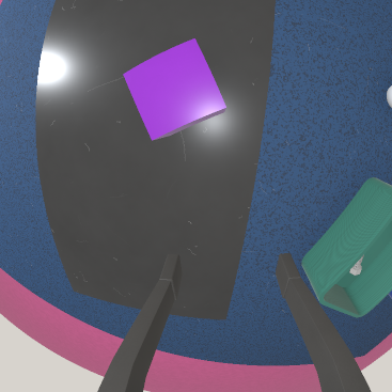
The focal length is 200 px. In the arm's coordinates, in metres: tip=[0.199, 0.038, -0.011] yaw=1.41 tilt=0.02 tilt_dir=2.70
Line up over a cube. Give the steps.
Cube: pixel (174, 90)
Spot straight below the gripper: (226, 224)
Offset right in the image ≈ -0.034 m
Offset up in the image ≈ 0.120 m
Image right, in the arm's axes = (cos(yaw), sin(yaw)) = (cos(1.41), sin(1.41)) = (0.160, 0.987)
Image up, in the arm's axes = (-sin(yaw), cos(yaw)) = (-0.987, 0.160)
Move = offset right × image right + offset up × image up = -0.034 × (0.160, 0.987) + 0.120 × (-0.987, 0.160) = (-0.124, -0.014) m
Target = tip + move = (0.199, 0.038) + (-0.124, -0.014) = (0.075, 0.024) m
Length of the move = √((-0.124)² + (-0.014)²) = 0.125 m
Lined up already (within 0.02 m)? 0.125 ≥ 0.02, so no
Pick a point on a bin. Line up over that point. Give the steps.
Bin: pixel (355, 243)
Spot straight below the gripper: (226, 224)
Offset right in the image ≈ 0.125 m
Offset up in the image ≈ -0.001 m
Image right, in the arm's axes = (cos(yaw), sin(yaw)) = (cos(1.41), sin(1.41)) = (0.160, 0.987)
Image up, in the arm's axes = (-sin(yaw), cos(yaw)) = (-0.987, 0.160)
Move = offset right × image right + offset up × image up = 0.125 × (0.160, 0.987) + (-0.001) × (-0.987, 0.160) = (0.021, 0.123) m
Target = tip + move = (0.199, 0.038) + (0.021, 0.123) = (0.220, 0.161) m
Length of the move = √(0.021² + 0.123²) = 0.125 m
Lined up already (within 0.02 m)? 0.125 ≥ 0.02, so no
